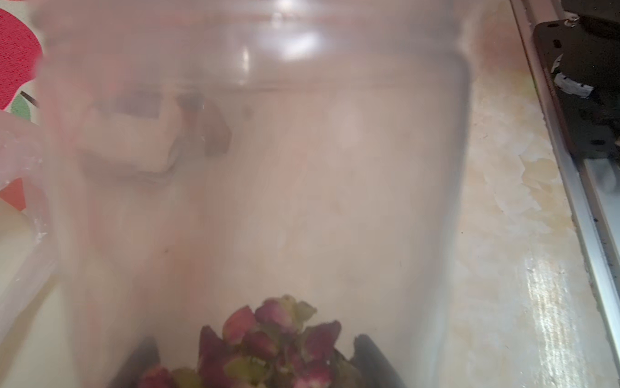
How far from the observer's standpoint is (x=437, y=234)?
0.319 m

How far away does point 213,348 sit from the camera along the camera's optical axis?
0.722 ft

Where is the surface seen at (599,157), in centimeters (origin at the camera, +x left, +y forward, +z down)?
(-26.4, 33.9, -3.3)

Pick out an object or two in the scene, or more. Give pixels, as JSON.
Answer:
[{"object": "dried flower tea", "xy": [266, 383]}]

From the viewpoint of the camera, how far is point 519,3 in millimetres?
481

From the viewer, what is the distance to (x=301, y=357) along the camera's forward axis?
0.203 metres

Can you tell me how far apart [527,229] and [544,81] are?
0.616 ft

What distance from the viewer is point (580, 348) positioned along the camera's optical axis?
0.266 meters

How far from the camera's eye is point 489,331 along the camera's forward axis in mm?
278

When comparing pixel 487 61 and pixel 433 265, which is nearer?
pixel 433 265

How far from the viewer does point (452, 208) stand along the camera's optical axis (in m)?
0.339

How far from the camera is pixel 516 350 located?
0.883ft

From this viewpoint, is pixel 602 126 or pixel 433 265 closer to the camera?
pixel 433 265

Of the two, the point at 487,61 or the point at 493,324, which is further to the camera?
the point at 487,61

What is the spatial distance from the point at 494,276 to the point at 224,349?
233 mm

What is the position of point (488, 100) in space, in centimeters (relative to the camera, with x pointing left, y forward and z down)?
(-20.5, 40.1, -10.5)

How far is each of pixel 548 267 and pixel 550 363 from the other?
71mm

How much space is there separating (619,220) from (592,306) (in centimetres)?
7.9
